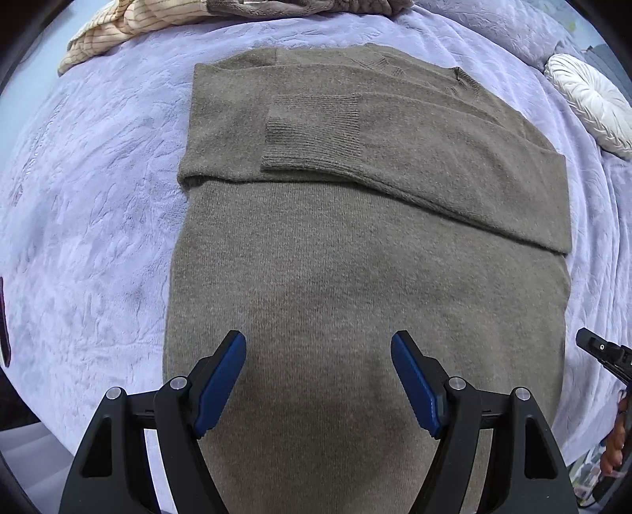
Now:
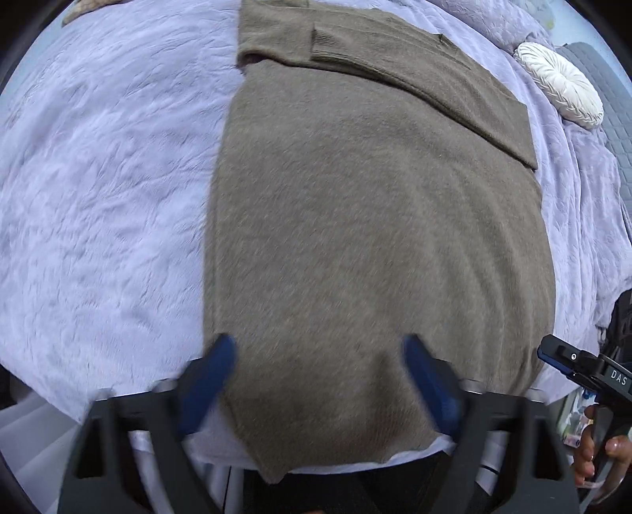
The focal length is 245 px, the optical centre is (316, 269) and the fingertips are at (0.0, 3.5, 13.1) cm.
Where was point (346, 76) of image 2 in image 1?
[308, 189]
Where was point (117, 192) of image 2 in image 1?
[101, 345]
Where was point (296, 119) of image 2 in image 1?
[233, 293]
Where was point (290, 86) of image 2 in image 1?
[232, 228]
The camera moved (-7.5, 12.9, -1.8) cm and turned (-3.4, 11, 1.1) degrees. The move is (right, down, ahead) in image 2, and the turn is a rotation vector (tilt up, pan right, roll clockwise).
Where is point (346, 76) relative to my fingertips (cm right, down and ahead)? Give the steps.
In image 1: (308, 189)
Lens distortion: too large to triangulate
Depth ≈ 19.2 cm
Right of the camera ≈ 3.0 cm
Down from the camera ≈ -19.9 cm
Offset = (right, down, depth) - fingertips = (3.0, -19.9, 19.2) - (0.0, 3.5, 13.1) = (3.0, -23.4, 6.1) cm
Would closing now pinch that exact spot? no
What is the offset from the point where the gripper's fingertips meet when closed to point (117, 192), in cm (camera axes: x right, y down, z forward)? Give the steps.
In image 1: (101, 345)
Lens distortion: too large to triangulate
Depth ≈ 13.7 cm
Right of the camera ≈ -15.6 cm
Down from the camera ≈ -6.1 cm
Offset = (right, down, depth) - fingertips = (-15.6, -6.1, 13.7) - (0.0, 3.5, 13.1) = (-15.6, -9.6, 0.6) cm
Would closing now pinch that exact spot? no
